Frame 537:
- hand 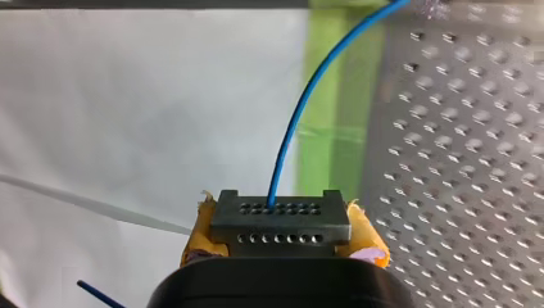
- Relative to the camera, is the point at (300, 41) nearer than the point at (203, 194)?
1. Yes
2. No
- 1
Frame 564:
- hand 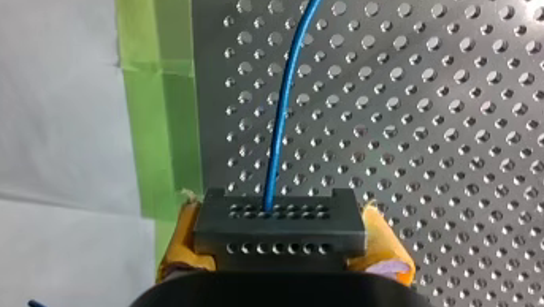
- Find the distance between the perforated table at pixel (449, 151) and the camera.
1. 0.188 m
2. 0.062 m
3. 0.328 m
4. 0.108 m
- 3
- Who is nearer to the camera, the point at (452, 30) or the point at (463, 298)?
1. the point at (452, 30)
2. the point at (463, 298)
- 1
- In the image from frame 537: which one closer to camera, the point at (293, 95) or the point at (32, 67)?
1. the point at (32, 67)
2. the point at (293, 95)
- 2
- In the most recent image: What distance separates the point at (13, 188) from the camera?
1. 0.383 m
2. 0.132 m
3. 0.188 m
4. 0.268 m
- 1
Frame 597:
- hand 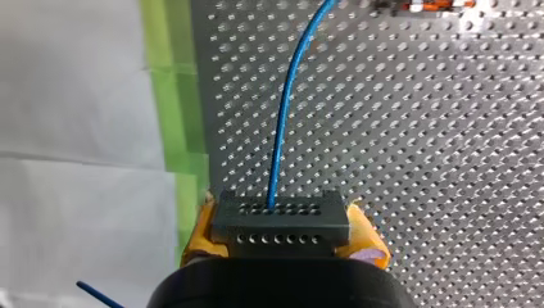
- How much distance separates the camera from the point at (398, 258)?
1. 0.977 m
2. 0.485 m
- 2
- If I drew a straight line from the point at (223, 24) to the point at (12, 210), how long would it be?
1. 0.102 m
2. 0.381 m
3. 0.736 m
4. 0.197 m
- 2
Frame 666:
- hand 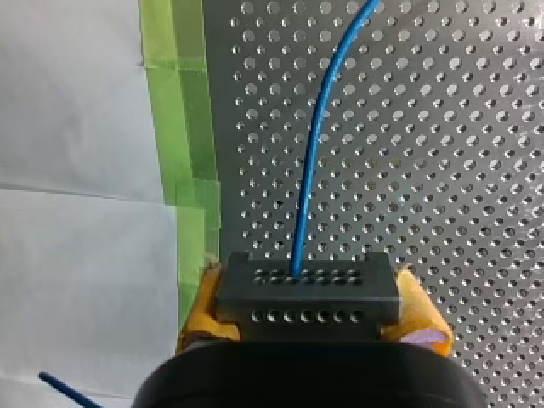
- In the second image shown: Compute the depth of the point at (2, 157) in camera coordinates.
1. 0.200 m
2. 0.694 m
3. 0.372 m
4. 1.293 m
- 3
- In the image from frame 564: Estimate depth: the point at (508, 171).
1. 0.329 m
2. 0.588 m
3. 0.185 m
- 1
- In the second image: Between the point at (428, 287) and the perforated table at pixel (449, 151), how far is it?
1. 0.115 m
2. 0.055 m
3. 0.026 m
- 1
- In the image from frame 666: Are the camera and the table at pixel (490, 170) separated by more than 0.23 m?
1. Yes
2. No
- 1
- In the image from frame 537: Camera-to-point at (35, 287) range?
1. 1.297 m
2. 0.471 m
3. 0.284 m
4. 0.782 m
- 2
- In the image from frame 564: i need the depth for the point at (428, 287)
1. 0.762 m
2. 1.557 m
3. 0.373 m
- 3
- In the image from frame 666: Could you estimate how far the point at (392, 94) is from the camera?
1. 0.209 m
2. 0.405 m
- 2
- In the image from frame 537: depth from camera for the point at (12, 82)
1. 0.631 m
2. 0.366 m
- 2
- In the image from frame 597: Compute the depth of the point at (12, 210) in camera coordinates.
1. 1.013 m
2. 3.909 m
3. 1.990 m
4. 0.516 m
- 4
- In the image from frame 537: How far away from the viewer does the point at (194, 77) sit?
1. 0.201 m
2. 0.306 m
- 2
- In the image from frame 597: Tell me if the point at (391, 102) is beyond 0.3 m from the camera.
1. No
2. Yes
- 2
